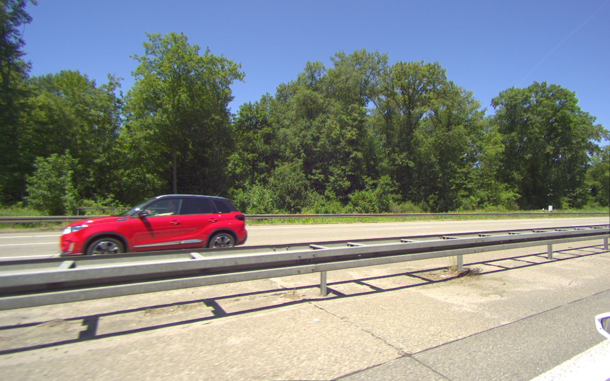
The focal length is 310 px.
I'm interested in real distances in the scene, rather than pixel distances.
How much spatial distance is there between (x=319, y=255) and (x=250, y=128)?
53.3 meters

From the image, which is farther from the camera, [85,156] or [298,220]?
[85,156]

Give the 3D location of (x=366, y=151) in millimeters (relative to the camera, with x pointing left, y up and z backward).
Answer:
(-11569, 7854, -61634)

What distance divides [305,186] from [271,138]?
38.7 ft

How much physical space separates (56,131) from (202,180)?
1829 cm

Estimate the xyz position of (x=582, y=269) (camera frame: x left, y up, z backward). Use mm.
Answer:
(-6254, -1667, -7120)

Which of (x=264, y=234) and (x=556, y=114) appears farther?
(x=556, y=114)

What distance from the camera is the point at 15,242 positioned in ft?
35.8

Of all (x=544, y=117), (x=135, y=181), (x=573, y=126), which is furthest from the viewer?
(x=544, y=117)

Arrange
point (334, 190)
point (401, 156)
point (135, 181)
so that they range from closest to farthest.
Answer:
1. point (135, 181)
2. point (334, 190)
3. point (401, 156)

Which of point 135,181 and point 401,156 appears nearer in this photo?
point 135,181

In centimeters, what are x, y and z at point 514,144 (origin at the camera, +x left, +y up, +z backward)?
(-4742, 1063, -7153)

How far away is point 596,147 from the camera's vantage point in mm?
77826

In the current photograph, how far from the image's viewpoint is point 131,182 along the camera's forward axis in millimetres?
41629

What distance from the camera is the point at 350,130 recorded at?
46.6 meters

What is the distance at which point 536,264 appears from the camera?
295 inches

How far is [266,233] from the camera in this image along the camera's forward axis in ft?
28.2

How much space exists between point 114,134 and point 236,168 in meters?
20.7

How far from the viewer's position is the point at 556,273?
664cm

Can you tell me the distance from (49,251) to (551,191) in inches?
3434

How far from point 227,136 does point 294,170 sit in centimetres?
1143

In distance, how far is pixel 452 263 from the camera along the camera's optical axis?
21.6ft

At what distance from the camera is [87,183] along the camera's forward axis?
115 ft
